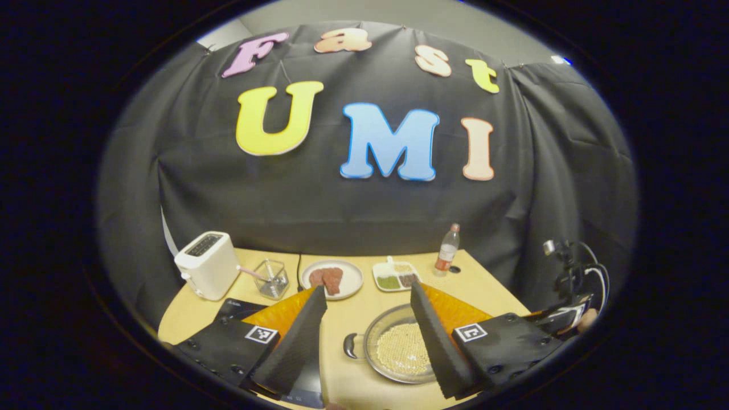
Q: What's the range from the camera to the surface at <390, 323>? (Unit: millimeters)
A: It's roughly 372 mm from the lens.
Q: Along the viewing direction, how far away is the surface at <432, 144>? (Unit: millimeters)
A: Roughly 642 mm.
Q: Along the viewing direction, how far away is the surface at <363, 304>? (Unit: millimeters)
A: 485 mm from the camera.
